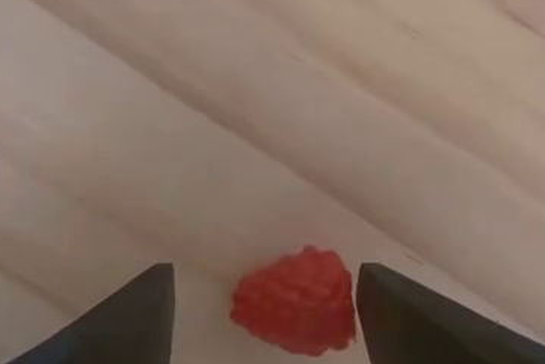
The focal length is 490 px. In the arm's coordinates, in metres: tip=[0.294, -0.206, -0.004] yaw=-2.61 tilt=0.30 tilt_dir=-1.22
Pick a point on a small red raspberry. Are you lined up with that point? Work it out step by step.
Small red raspberry: at (298, 302)
Spot straight below the gripper: (273, 278)
Offset right in the image ≈ 0.004 m
Offset up in the image ≈ -0.005 m
Image right, in the arm's axes = (cos(yaw), sin(yaw)) = (cos(-2.61), sin(-2.61)) = (-0.862, -0.507)
Image up, in the arm's axes = (-sin(yaw), cos(yaw)) = (0.507, -0.862)
Move = offset right · image right + offset up · image up = 0.004 · (-0.862, -0.507) + (-0.005) · (0.507, -0.862) = (-0.006, 0.002) m
Target = tip + move = (0.294, -0.206) + (-0.006, 0.002) = (0.288, -0.204) m
Distance to move = √((-0.006)² + 0.002²) = 0.006 m
Lined up (within 0.02 m)? 0.006 < 0.02, so yes
